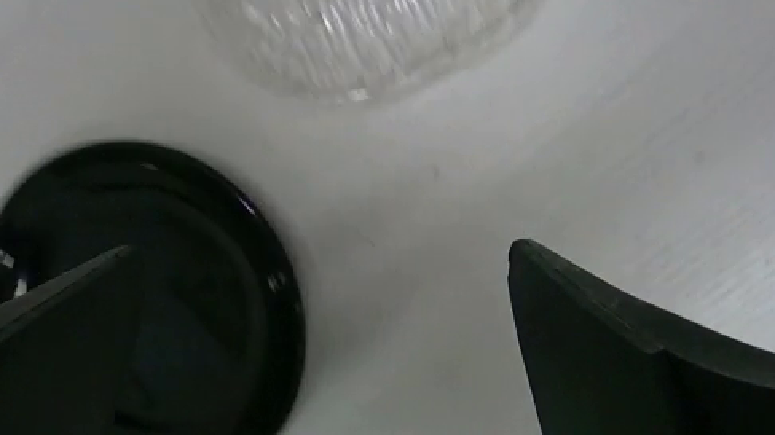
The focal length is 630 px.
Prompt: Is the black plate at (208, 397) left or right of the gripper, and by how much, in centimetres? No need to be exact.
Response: 5 centimetres left

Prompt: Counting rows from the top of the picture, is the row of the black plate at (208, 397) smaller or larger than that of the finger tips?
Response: larger

